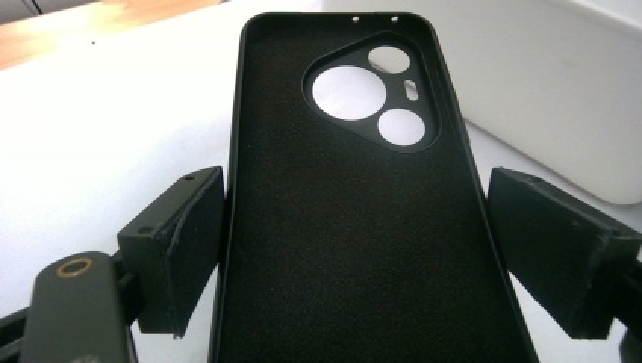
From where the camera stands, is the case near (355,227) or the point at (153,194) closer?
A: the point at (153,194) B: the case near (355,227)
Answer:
B: the case near (355,227)
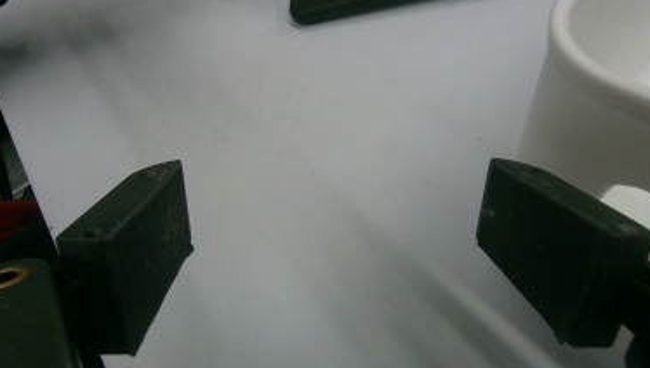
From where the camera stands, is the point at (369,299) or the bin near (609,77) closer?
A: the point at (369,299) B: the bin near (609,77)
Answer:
B: the bin near (609,77)
